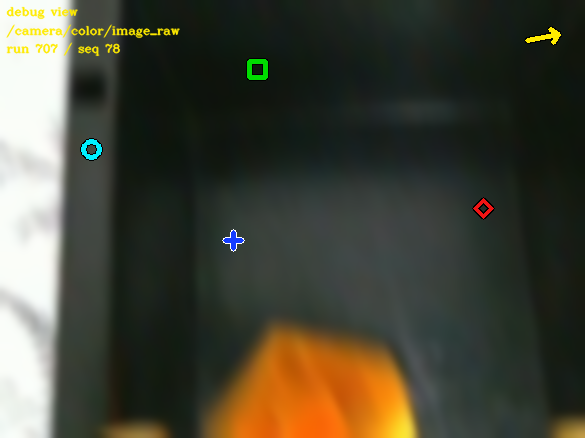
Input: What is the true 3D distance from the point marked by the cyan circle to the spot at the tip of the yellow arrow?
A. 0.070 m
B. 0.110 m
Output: B
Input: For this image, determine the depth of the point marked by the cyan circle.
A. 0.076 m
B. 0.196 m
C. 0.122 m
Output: C
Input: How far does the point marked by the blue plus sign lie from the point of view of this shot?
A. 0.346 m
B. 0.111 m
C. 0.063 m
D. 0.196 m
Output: D
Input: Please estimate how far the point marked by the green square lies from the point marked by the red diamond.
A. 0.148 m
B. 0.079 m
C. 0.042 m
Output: B
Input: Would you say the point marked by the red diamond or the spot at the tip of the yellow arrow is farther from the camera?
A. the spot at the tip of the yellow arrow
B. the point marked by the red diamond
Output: B
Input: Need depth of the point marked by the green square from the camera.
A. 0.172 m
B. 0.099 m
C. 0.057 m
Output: A
